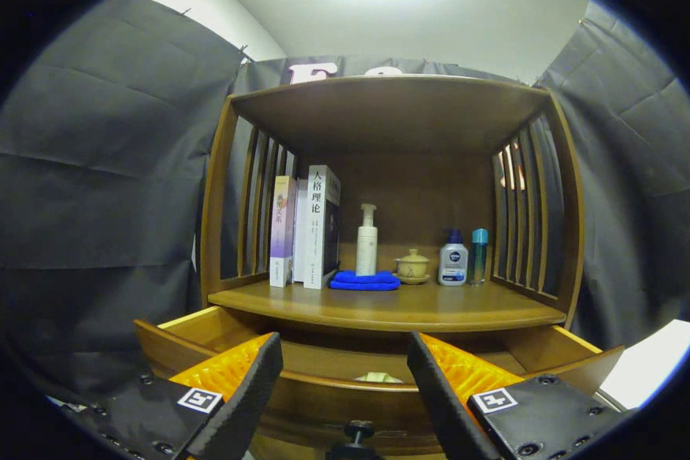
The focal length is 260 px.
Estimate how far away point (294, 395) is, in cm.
16.9
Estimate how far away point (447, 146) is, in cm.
56.4
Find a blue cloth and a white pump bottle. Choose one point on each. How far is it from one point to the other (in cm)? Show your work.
Blue cloth: pixel (381, 282), depth ≈ 48.2 cm
White pump bottle: pixel (367, 231), depth ≈ 54.7 cm
Offset in the image plane ≈ 11.5 cm
Depth offset = 54.7 - 48.2 = 6.5 cm
Total distance = √(offset in the image plane² + depth offset²) = √(11.5² + 6.5²) = 13.2 cm
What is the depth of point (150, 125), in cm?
64.4
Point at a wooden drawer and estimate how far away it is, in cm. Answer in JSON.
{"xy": [311, 369], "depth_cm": 33.1}
